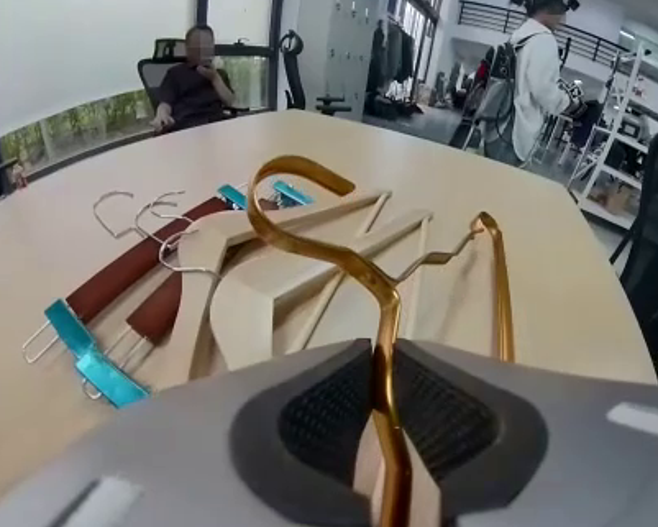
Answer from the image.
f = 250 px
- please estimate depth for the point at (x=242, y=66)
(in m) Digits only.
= 1.962
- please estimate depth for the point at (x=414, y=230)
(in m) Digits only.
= 0.293
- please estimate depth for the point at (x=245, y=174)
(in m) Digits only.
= 0.386
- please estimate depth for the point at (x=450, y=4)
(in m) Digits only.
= 3.136
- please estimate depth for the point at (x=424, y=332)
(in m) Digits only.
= 0.192
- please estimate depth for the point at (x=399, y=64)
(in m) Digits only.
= 2.666
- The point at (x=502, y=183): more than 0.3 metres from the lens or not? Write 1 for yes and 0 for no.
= 1
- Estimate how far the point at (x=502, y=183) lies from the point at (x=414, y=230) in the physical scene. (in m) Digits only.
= 0.353
